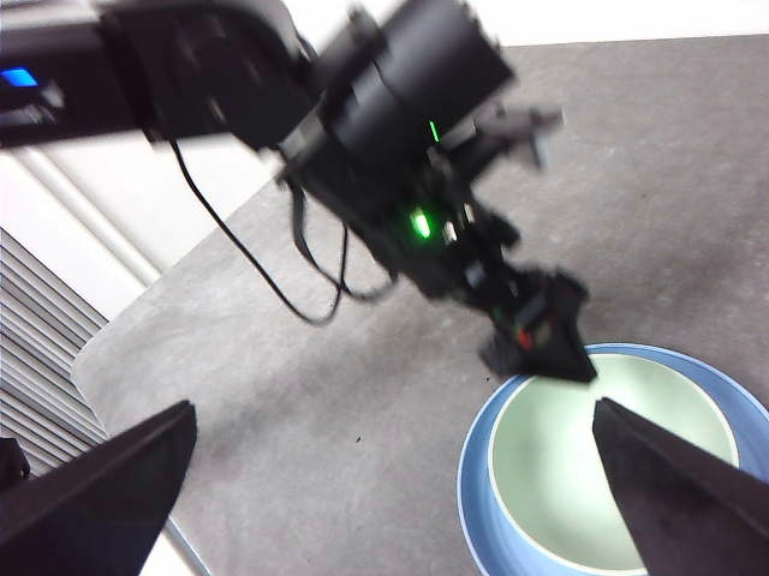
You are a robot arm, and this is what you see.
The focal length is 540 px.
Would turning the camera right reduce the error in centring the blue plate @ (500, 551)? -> yes
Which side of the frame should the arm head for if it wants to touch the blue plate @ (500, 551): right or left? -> right
